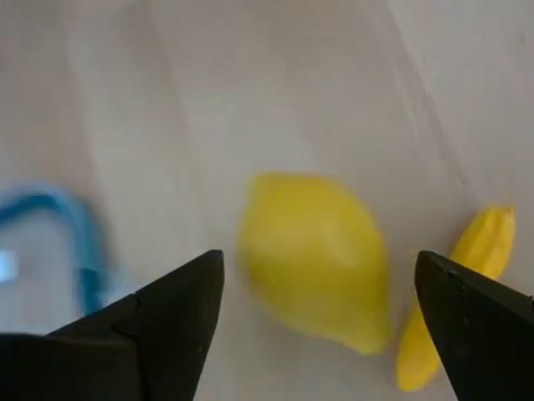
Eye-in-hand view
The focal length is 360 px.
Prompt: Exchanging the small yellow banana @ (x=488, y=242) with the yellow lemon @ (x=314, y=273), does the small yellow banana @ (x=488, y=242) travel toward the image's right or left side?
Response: left

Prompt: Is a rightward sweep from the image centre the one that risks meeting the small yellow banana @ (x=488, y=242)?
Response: yes

